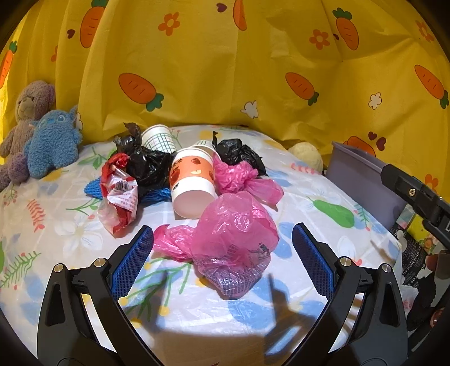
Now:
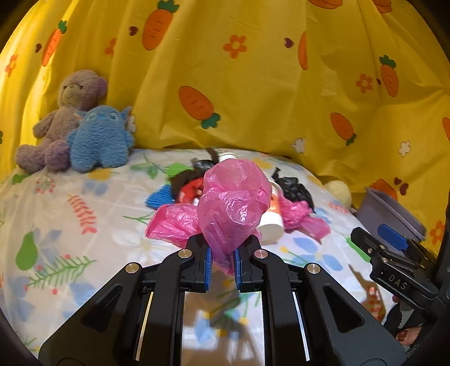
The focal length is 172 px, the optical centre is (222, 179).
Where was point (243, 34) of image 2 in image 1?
[176, 11]
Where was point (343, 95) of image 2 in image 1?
[297, 54]
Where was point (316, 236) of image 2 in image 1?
[269, 201]
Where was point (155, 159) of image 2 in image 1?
[102, 150]
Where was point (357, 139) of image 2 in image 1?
[320, 98]
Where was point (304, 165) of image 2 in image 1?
[263, 131]
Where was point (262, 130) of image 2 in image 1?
[207, 100]
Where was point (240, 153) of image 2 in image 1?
[188, 128]
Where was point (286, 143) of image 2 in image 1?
[235, 110]
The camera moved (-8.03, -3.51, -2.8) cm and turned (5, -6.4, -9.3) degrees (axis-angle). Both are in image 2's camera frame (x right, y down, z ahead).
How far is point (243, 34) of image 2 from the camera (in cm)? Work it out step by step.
Match in image 1: (176, 11)
Lens distortion: too large to triangulate
Depth by eye: about 36.9 cm
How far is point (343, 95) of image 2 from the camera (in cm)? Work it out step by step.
Match in image 1: (297, 54)
Lens distortion: too large to triangulate
Depth by eye: about 47.5 cm
